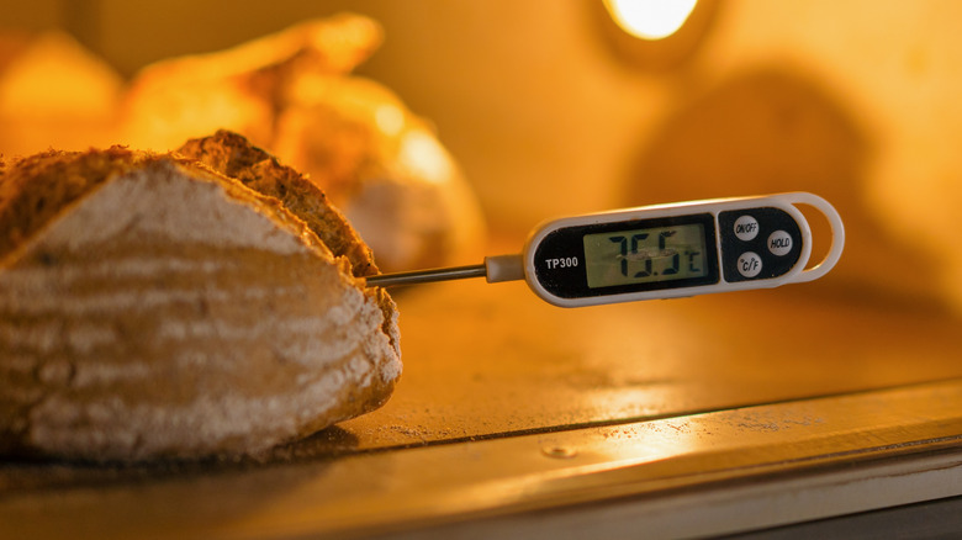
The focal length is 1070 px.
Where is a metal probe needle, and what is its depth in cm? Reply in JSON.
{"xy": [456, 273], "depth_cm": 25.3}
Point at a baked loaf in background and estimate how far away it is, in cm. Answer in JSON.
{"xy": [320, 135], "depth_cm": 42.9}
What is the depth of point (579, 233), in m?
0.252
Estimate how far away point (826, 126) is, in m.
0.452
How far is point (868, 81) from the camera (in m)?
0.431
